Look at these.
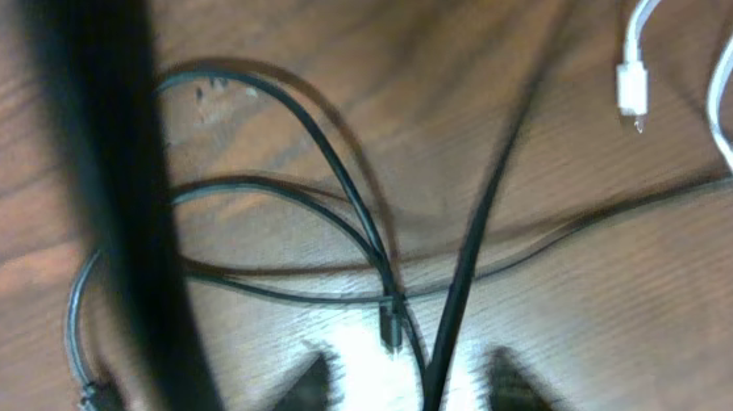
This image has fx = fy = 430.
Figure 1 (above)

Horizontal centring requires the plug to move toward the right.
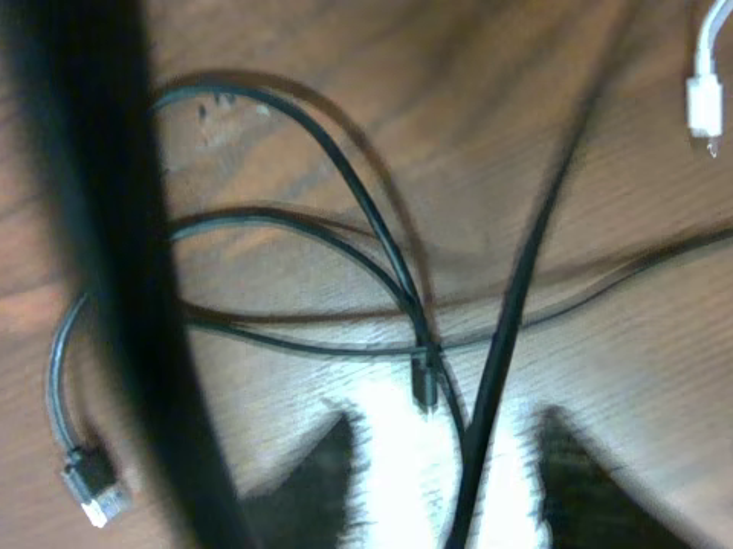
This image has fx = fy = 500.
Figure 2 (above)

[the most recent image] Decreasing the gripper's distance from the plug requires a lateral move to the left.
